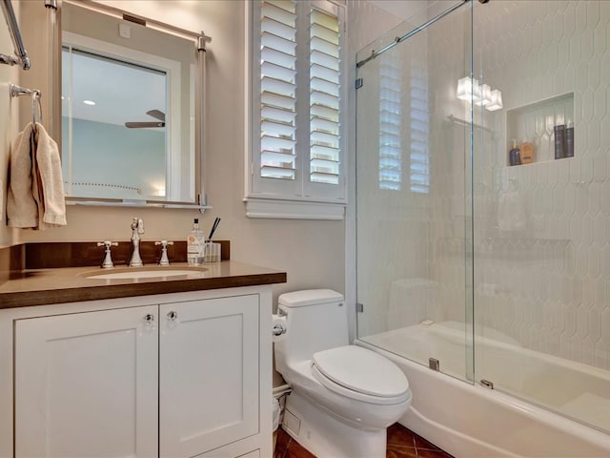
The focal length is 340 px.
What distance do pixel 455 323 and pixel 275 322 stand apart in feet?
3.77

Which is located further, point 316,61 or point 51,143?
point 316,61

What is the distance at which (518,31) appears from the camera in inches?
79.9

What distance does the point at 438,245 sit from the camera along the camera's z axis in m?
2.21

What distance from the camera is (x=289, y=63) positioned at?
1.89 m

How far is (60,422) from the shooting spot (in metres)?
0.89

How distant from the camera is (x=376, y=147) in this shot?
87.2 inches

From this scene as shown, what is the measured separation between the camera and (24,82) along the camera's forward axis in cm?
132

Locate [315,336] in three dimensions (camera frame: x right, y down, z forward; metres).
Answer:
(0.06, 0.55, 1.76)

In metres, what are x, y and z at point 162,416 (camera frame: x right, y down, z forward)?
(-0.43, 0.56, 1.02)

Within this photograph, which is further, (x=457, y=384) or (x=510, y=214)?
(x=510, y=214)

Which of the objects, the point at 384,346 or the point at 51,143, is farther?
the point at 384,346

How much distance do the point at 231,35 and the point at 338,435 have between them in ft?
6.57

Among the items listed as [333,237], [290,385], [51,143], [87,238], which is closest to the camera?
[51,143]

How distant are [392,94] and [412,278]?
1192 mm

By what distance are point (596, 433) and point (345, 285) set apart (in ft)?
4.27

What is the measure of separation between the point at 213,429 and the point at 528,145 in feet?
7.11

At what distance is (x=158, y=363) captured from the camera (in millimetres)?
1016

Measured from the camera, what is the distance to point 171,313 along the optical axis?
104 cm

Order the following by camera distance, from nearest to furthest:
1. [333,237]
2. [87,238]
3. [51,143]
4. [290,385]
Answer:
1. [51,143]
2. [87,238]
3. [290,385]
4. [333,237]

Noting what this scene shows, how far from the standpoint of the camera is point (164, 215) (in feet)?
5.17

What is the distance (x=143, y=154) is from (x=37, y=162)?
480 mm

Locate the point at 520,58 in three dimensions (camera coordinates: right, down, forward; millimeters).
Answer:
(1285, -1013, 2031)
